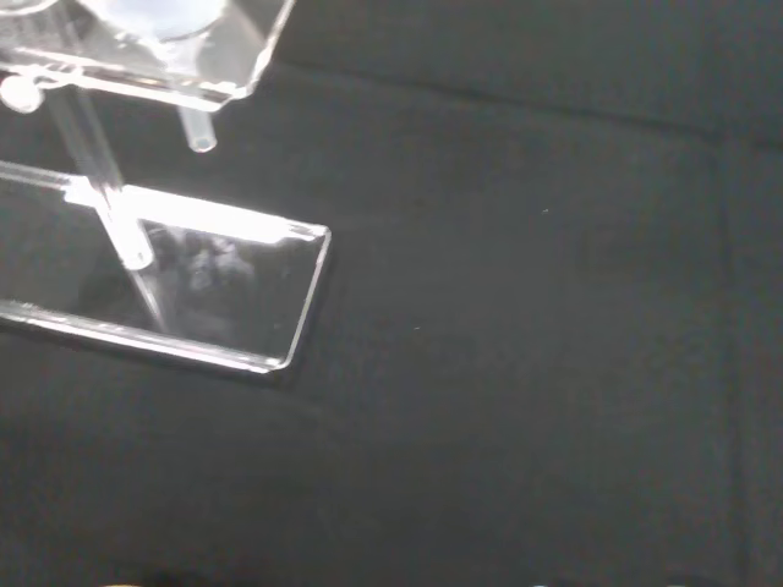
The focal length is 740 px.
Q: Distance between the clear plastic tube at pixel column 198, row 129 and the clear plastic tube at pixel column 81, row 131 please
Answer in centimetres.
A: 5.9
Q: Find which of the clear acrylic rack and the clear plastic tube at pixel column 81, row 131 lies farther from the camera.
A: clear acrylic rack
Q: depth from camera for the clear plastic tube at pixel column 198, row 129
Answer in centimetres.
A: 31.0
